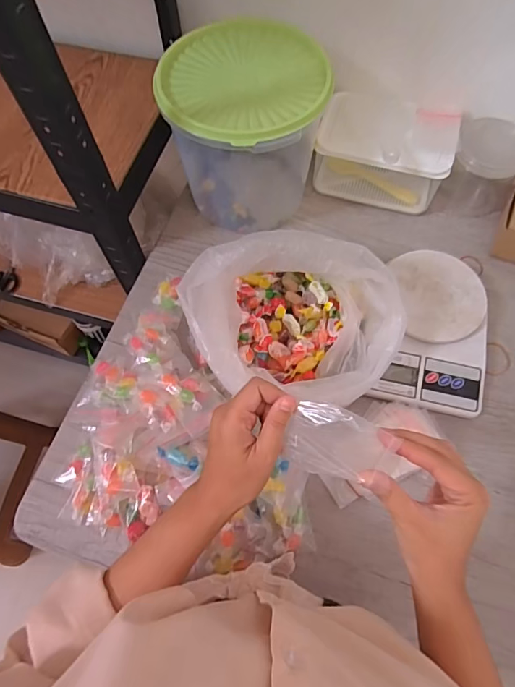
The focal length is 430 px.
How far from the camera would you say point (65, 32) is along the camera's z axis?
0.68 meters

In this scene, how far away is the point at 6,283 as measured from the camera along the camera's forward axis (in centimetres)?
94.6

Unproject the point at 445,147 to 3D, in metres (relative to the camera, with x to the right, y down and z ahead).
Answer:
(0.257, -0.267, 0.583)

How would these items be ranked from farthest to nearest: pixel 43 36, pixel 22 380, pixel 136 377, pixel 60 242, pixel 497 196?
pixel 22 380 > pixel 60 242 > pixel 497 196 > pixel 136 377 > pixel 43 36

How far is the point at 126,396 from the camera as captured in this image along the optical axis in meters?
0.49

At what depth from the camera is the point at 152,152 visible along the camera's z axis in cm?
62.5

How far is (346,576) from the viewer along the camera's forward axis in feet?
1.49

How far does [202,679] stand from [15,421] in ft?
3.22

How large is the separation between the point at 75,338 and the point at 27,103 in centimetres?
90.7

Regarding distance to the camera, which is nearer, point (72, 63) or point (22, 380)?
point (72, 63)

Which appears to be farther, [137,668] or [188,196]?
[188,196]

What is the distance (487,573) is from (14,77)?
66.8 cm

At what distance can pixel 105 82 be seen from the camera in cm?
65.7

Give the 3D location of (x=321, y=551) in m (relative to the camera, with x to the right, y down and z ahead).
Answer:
(0.070, 0.228, 0.468)

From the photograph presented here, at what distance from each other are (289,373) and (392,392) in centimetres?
12.7

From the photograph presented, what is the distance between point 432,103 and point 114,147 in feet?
1.49

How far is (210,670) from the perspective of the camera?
206mm

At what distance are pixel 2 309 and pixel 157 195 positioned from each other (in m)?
0.67

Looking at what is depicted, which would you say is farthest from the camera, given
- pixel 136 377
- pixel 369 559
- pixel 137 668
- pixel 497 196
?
pixel 497 196

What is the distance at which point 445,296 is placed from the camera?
1.809ft

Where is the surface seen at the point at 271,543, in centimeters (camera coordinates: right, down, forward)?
(1.5, 21.2, 45.2)

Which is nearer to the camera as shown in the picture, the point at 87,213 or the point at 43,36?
the point at 43,36

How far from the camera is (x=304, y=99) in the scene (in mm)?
493
